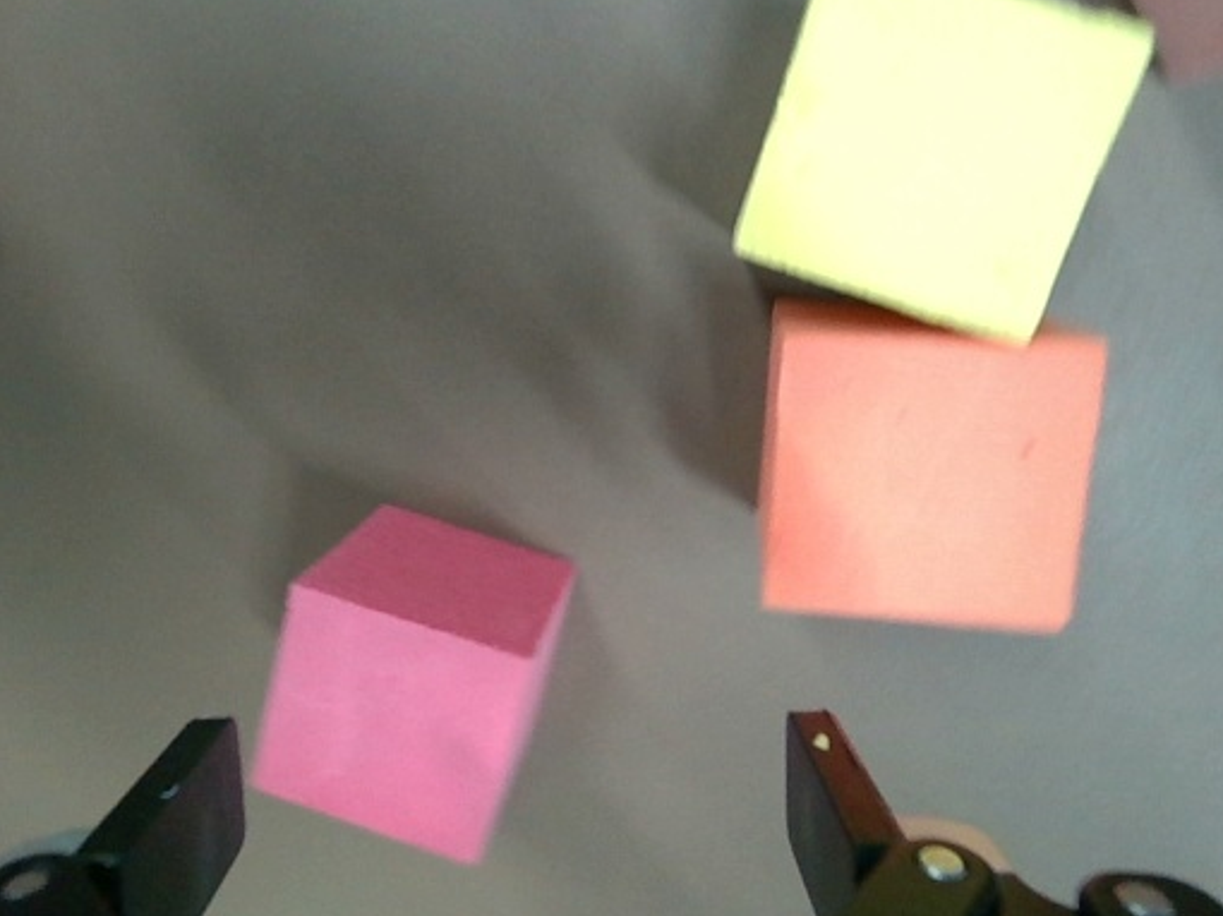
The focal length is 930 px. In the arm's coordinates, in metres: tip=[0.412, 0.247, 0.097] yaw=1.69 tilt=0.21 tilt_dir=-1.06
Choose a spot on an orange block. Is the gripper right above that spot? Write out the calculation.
Orange block: pixel (924, 449)
Where the gripper would land: (604, 530)
Error right in the image ~ 0.074 m
Error up in the image ~ 0.041 m
Image right, in the arm's axes = (cos(yaw), sin(yaw)) = (cos(1.69), sin(1.69)) = (-0.119, 0.993)
Image up, in the arm's axes = (-sin(yaw), cos(yaw)) = (-0.993, -0.119)
Move = error right * image right + error up * image up = 0.074 * (-0.119, 0.993) + 0.041 * (-0.993, -0.119) = (-0.050, 0.069) m
New position = tip + move = (0.412, 0.247) + (-0.050, 0.069) = (0.362, 0.316) m
Distance to move = sqrt((-0.050)**2 + 0.069**2) = 0.085 m
Lined up (within 0.02 m)? 0.085 >= 0.02, so no
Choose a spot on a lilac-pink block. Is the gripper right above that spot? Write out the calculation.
Lilac-pink block: pixel (418, 641)
Where the gripper would land: (604, 530)
Error right in the image ~ -0.033 m
Error up in the image ~ -0.008 m
Image right, in the arm's axes = (cos(yaw), sin(yaw)) = (cos(1.69), sin(1.69)) = (-0.119, 0.993)
Image up, in the arm's axes = (-sin(yaw), cos(yaw)) = (-0.993, -0.119)
Move = error right * image right + error up * image up = -0.033 * (-0.119, 0.993) + (-0.008) * (-0.993, -0.119) = (0.012, -0.032) m
New position = tip + move = (0.412, 0.247) + (0.012, -0.032) = (0.424, 0.215) m
Distance to move = sqrt(0.012**2 + (-0.032)**2) = 0.034 m
Lined up (within 0.02 m)? 0.034 >= 0.02, so no
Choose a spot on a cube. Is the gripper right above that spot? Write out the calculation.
Cube: pixel (950, 101)
Where the gripper would land: (604, 530)
Error right in the image ~ 0.074 m
Error up in the image ~ 0.108 m
Image right, in the arm's axes = (cos(yaw), sin(yaw)) = (cos(1.69), sin(1.69)) = (-0.119, 0.993)
Image up, in the arm's axes = (-sin(yaw), cos(yaw)) = (-0.993, -0.119)
Move = error right * image right + error up * image up = 0.074 * (-0.119, 0.993) + 0.108 * (-0.993, -0.119) = (-0.116, 0.061) m
New position = tip + move = (0.412, 0.247) + (-0.116, 0.061) = (0.296, 0.308) m
Distance to move = sqrt((-0.116)**2 + 0.061**2) = 0.131 m
Lined up (within 0.02 m)? 0.131 >= 0.02, so no
